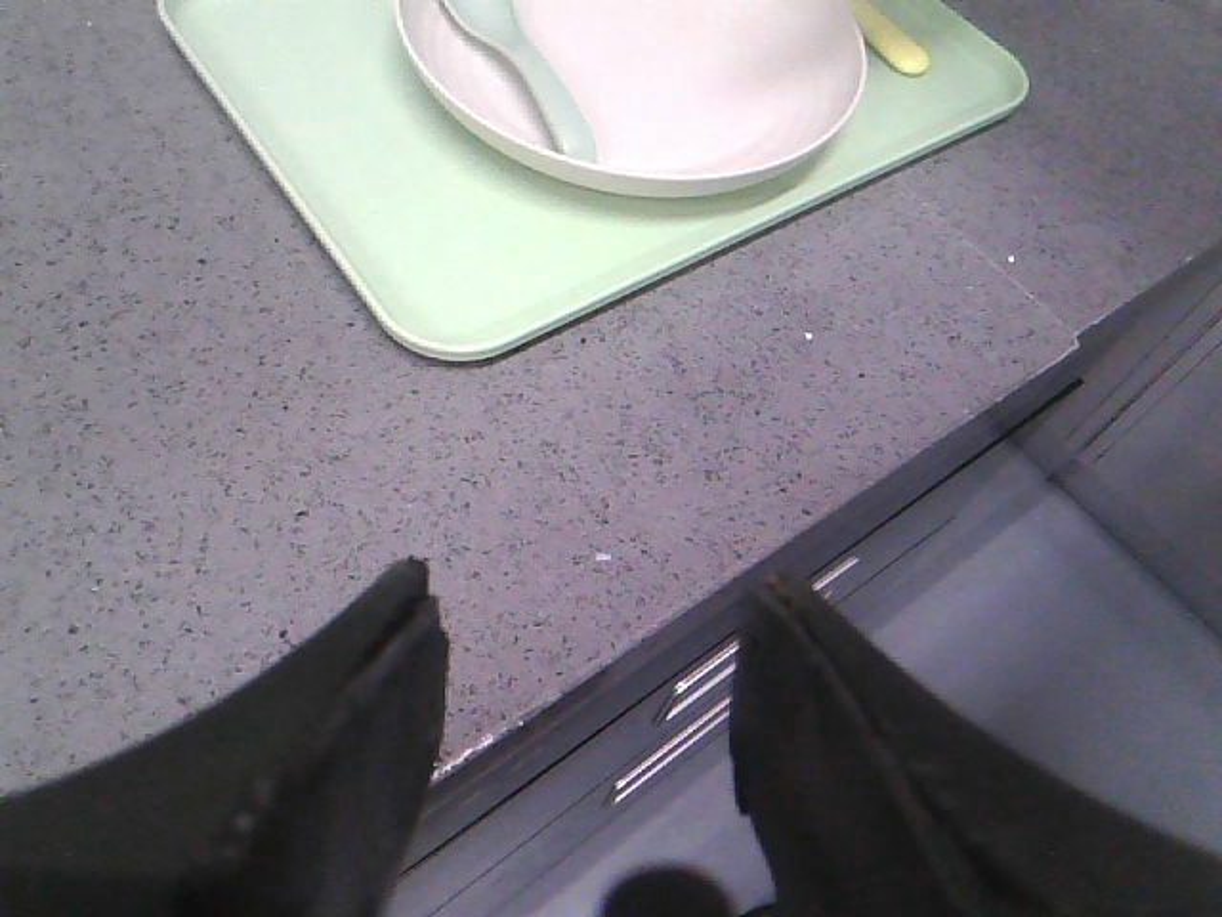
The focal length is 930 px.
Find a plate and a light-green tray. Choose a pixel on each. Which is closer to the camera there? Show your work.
Plate: pixel (707, 96), depth ~ 45.7 cm
Light-green tray: pixel (472, 253), depth ~ 38.3 cm
Depths: 38.3 < 45.7
Answer: light-green tray
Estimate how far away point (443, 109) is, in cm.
42.7
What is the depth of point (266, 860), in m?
0.067
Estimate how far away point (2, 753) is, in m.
0.260
